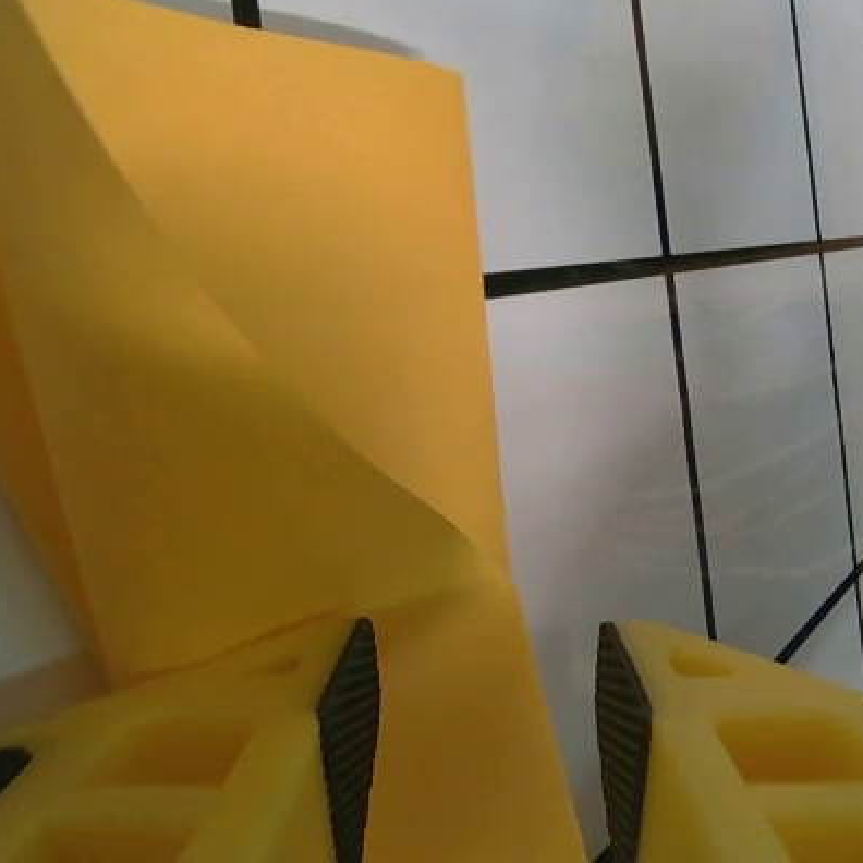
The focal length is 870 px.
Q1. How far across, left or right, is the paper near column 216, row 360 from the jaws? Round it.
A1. Left: 0.03 meters

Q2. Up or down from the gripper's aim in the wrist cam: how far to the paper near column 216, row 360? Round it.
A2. Up: 0.03 meters

